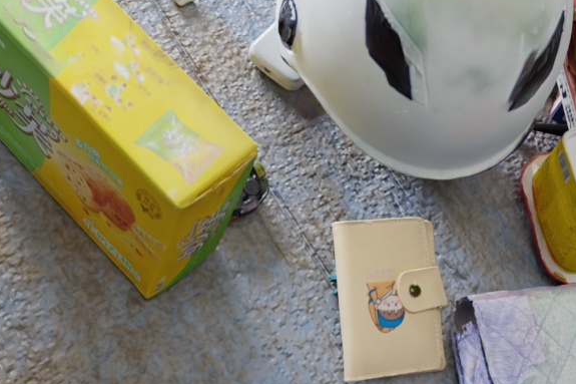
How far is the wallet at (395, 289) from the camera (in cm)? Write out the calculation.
Edge pixels: (386, 218), (386, 377)
Actual span ≈ 11.9 cm
Apparent span = 377 - 218 = 159 px
Focal length ≈ 920 px
Distance from the camera = focal length · actual span / apparent span = 920 · 11.9 / 159 = 68.9 cm
